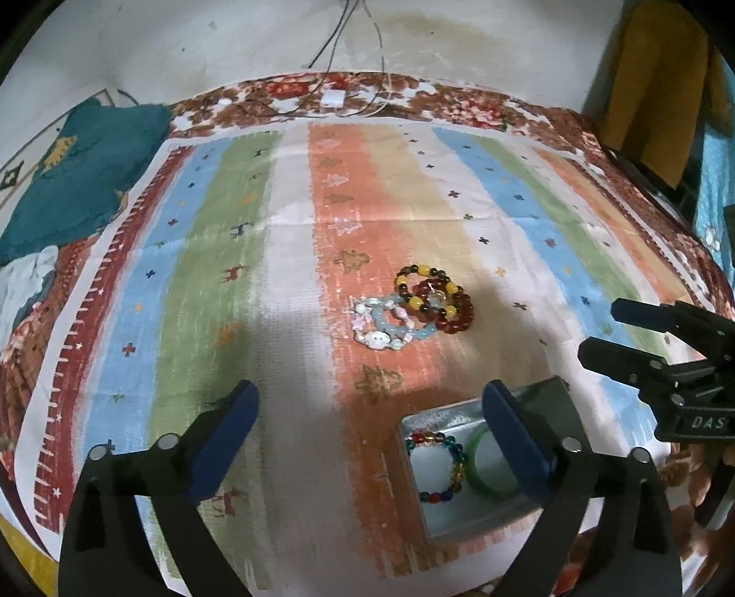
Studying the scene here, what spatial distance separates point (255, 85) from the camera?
73.2 cm

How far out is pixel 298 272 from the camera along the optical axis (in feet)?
1.060

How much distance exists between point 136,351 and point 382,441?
0.274 meters

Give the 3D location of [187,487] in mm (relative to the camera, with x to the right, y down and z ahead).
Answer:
(-45, 47, 50)

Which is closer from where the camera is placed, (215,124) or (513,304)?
(513,304)

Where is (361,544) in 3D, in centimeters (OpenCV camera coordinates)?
(-0.5, 18.4, 15.8)

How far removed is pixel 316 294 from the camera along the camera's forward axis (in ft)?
1.001

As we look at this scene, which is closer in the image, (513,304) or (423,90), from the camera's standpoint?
(513,304)

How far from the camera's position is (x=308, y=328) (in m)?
0.278

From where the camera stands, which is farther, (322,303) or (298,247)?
(298,247)

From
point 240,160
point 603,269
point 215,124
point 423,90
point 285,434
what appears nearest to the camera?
point 285,434

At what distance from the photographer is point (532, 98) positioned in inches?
34.64

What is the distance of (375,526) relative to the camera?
0.553ft

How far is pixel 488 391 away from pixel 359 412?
152mm

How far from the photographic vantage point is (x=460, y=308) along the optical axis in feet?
0.997

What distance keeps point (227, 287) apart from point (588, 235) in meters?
0.633

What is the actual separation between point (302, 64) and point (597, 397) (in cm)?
116.2

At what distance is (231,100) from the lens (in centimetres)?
69.8

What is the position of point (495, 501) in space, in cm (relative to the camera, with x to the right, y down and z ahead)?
(10.8, 17.1, 18.2)

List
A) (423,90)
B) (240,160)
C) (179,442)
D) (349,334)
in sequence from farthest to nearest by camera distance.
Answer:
(423,90) > (240,160) > (349,334) > (179,442)

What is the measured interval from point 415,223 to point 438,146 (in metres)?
0.326

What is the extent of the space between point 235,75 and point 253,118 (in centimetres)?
32.5

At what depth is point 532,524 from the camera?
0.161m
